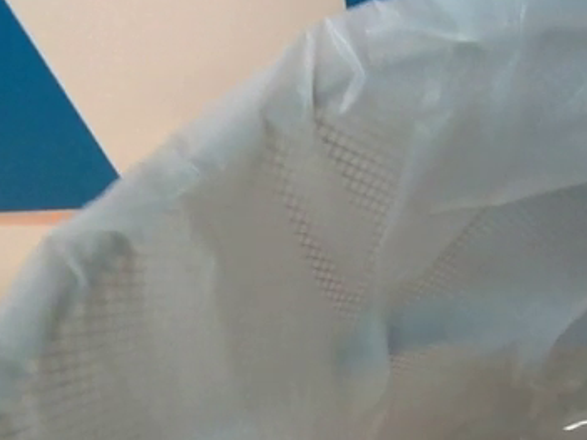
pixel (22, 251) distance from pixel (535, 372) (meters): 0.299
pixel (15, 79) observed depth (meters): 0.283
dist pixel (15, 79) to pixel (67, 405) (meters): 0.190
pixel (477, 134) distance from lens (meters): 0.165
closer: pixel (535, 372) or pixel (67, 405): pixel (67, 405)
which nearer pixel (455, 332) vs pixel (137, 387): pixel (137, 387)
